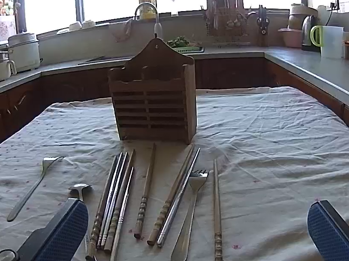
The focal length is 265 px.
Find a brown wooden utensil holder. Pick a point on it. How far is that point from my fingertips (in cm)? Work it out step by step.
Where the fingertips would meet: pixel (198, 197), depth ≈ 12.9 cm
Brown wooden utensil holder: pixel (155, 105), depth ≈ 45.8 cm
Forward = object depth - fingertip depth = 45.8 - 12.9 = 32.9 cm
Right of the fingertips ≈ -7.2 cm
Down from the fingertips ≈ -7.1 cm
Straight-line distance = √(forward² + right² + down²) = √(32.9² + (-7.2)² + (-7.1)²) = 34.4 cm
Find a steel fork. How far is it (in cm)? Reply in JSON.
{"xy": [33, 188], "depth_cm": 33.8}
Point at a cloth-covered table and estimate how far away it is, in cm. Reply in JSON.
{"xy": [298, 174], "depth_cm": 34.5}
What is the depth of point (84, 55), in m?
2.008
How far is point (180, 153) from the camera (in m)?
0.435
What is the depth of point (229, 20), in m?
1.704
